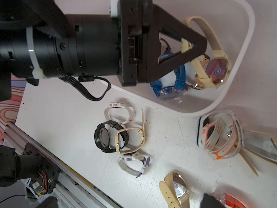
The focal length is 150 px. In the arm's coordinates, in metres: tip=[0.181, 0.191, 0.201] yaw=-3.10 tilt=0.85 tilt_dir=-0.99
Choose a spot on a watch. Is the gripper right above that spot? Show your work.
Watch: at (216, 68)
Where the gripper would land: (193, 174)
Offset right in the picture: about 0.053 m
Offset up in the picture: about 0.132 m
Picture right, in the arm's axes = (cos(yaw), sin(yaw)) = (cos(-3.10), sin(-3.10)) = (-0.999, -0.042)
Picture up, in the arm's axes = (-sin(yaw), cos(yaw)) = (0.042, -0.999)
Move = offset right * picture right + offset up * picture up = 0.053 * (-0.999, -0.042) + 0.132 * (0.042, -0.999) = (-0.047, -0.134) m
Target = tip + move = (0.181, 0.191) + (-0.047, -0.134) = (0.134, 0.057) m
Distance to move = sqrt((-0.047)^2 + (-0.134)^2) = 0.142 m
Lined up (within 0.02 m)? 0.142 >= 0.02, so no
